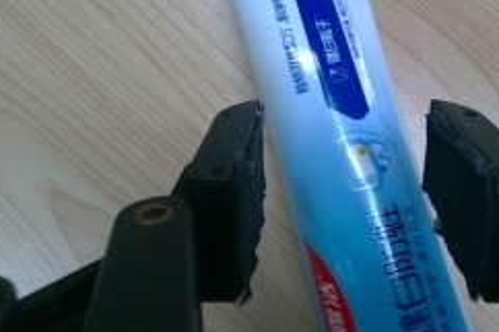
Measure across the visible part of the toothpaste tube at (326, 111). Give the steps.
True size: about 3.9 cm
Edges: (271, 127), (392, 92)
Size in the image = sqrt((392 - 271)^2 + (127 - 92)^2) = 126 px
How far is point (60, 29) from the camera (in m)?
0.172
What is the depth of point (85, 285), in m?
0.064
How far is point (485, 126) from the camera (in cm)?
8.6
